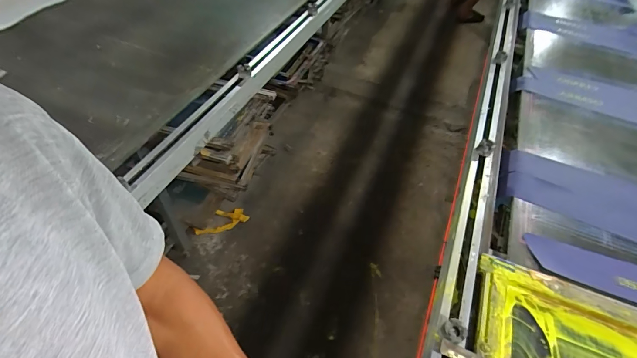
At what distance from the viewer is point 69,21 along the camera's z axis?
1105mm

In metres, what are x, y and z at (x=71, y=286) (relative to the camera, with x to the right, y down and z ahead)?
(-0.153, 0.066, 0.209)

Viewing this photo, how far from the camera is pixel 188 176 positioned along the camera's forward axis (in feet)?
4.532

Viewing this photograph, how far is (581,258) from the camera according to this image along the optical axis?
69.8cm

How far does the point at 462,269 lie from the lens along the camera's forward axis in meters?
0.646

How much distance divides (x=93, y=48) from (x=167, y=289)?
98.2cm

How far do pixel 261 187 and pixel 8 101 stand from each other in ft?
4.983

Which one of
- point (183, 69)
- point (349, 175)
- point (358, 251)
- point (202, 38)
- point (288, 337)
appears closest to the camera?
point (183, 69)

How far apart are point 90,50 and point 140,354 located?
1.077 meters

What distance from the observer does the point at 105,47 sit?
102.1cm

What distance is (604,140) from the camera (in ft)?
2.970

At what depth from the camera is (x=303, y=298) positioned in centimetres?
136.6

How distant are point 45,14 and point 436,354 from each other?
148.7 centimetres

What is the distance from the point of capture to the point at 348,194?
165.6 centimetres

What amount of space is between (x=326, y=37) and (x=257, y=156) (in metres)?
0.944

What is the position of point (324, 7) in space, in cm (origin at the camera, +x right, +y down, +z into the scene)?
(2.3, -63.3, 124.6)

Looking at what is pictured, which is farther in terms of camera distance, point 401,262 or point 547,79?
point 401,262

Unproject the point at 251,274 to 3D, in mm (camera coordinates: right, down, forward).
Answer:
(-281, 398, 1412)

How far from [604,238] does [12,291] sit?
935 millimetres

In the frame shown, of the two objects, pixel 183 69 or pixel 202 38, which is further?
pixel 202 38

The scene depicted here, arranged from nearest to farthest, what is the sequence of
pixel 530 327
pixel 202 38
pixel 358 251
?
pixel 530 327 → pixel 202 38 → pixel 358 251

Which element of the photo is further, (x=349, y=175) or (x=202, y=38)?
(x=349, y=175)

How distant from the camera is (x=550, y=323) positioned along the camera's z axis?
0.604m
